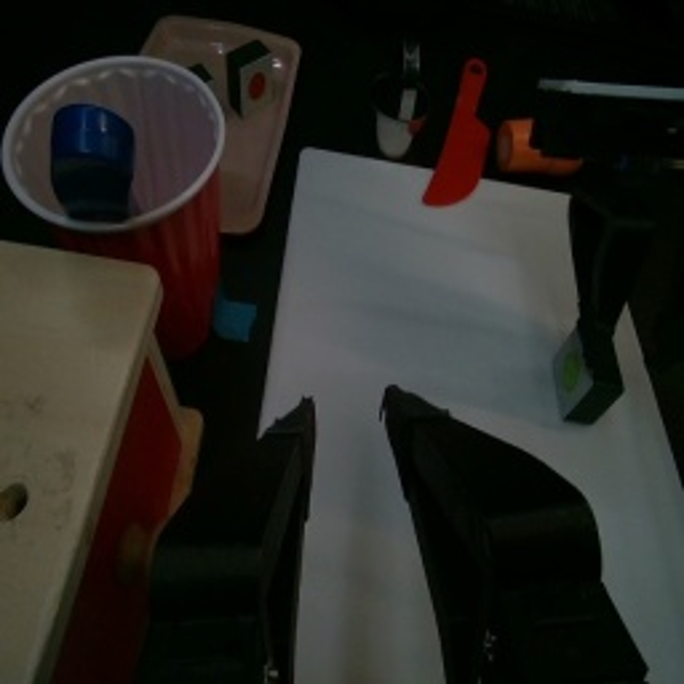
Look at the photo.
Prompt: Distance of the spot at <84, 442> from the lens?
(1) 271 millimetres
(2) 131 millimetres
(3) 1168 millimetres
(4) 563 millimetres
Response: 2

Prompt: what depth is the spot at <124, 495> at
(1) 87 millimetres
(2) 290 millimetres
(3) 159 millimetres
(4) 48 millimetres
Response: 3

Prompt: Estimate how far from the lens the spot at <265, 439> is.
(1) 305 millimetres
(2) 512 millimetres
(3) 108 millimetres
(4) 182 millimetres
Response: 3

